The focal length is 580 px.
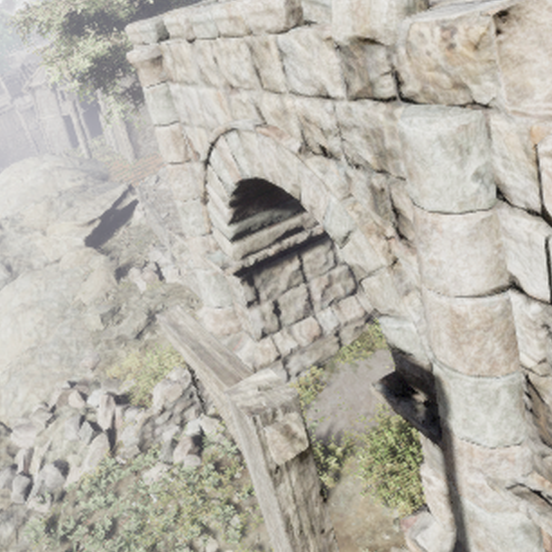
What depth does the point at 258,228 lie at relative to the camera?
348 inches

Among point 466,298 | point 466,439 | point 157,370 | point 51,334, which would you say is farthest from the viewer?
point 51,334

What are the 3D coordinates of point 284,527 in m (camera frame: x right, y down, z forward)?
(0.00, 1.30, 3.36)

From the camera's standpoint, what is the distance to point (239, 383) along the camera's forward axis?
10.7ft

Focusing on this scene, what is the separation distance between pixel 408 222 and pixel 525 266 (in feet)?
3.35

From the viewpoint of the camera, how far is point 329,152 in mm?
5367

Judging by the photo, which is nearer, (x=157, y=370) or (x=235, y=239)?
(x=235, y=239)

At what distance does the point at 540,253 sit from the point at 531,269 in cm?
16

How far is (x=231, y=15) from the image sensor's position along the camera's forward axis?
561cm

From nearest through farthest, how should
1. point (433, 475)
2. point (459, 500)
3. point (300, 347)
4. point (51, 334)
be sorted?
point (459, 500)
point (433, 475)
point (300, 347)
point (51, 334)

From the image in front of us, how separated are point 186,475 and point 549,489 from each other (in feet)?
19.4

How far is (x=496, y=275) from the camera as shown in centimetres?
423

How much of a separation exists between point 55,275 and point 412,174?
1645 centimetres

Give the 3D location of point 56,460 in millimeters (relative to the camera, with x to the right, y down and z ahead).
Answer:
(-4313, 3550, 11295)

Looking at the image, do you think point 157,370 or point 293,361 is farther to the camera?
point 157,370

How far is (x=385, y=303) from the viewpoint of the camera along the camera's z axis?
5.67 m

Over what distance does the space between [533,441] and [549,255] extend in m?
1.69

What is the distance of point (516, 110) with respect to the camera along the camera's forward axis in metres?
3.55

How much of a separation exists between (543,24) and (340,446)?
6.73 metres

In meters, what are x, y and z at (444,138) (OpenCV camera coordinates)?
(1.01, -0.88, 3.75)

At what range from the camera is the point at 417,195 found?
414 centimetres

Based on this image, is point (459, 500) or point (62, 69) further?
point (62, 69)

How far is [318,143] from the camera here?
5.45 meters
